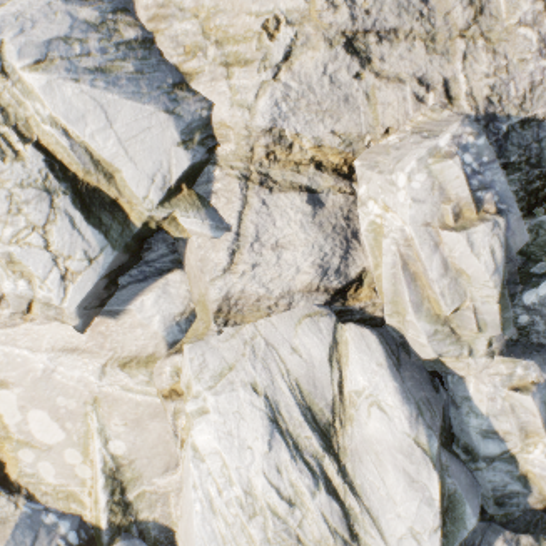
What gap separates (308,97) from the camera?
31.0ft

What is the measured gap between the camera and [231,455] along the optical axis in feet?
30.9

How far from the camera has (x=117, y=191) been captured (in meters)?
9.82

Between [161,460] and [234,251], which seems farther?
[161,460]

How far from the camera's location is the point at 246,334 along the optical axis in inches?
394

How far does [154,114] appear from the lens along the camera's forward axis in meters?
9.35

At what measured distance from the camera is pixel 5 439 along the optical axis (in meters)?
10.8

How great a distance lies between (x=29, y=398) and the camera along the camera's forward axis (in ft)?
35.2

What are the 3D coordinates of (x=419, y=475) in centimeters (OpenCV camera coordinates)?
(247, 336, 879)

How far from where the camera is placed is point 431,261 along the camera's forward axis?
8.57 meters

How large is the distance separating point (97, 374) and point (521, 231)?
8270 mm

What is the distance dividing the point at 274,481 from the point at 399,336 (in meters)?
3.39

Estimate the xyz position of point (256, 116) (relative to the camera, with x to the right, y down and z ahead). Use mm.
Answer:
(-269, -2804, 9543)

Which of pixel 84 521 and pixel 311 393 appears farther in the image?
pixel 84 521

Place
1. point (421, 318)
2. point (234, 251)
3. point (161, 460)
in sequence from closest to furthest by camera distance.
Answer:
point (421, 318)
point (234, 251)
point (161, 460)

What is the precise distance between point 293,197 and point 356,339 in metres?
2.82

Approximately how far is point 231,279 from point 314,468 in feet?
11.8

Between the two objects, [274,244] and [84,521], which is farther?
[84,521]

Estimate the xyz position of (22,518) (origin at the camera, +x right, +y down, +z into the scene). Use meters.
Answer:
(-4.82, 4.76, 10.67)

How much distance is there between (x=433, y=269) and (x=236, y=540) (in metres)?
5.71

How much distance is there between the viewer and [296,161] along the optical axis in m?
9.79

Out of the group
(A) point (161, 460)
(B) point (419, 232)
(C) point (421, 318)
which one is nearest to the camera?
(B) point (419, 232)

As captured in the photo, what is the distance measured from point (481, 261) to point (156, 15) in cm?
748
